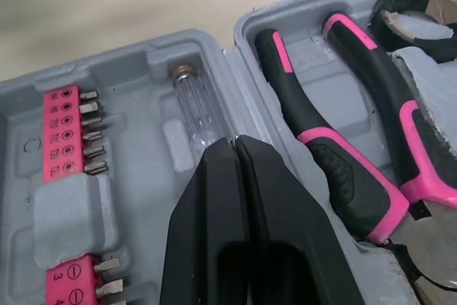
The distance between the lens and the pink bit strips seen at x=72, y=128 is 134 mm.
Width-wise, the pink bit strips seen at x=72, y=128 comes in at 17 mm.
